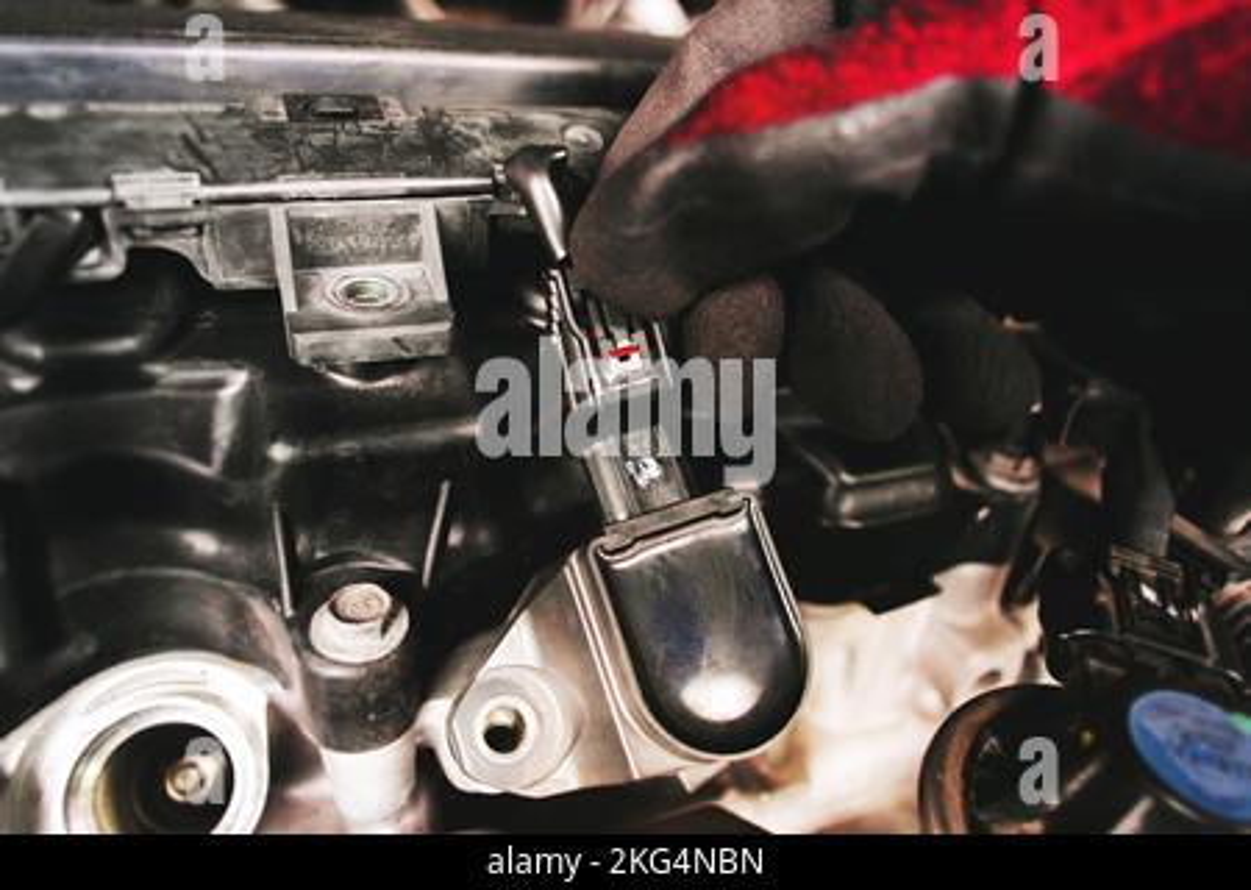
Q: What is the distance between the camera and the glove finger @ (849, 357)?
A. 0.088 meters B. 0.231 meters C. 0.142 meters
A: B
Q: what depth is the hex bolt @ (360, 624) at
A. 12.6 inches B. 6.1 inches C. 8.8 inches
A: C
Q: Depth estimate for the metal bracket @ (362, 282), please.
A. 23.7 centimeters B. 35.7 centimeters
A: A
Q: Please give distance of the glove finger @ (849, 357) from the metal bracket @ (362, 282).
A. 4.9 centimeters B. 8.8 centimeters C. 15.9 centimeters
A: B
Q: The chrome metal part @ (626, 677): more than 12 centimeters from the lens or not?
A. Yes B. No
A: A
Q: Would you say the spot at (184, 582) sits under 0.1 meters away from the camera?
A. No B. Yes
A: A
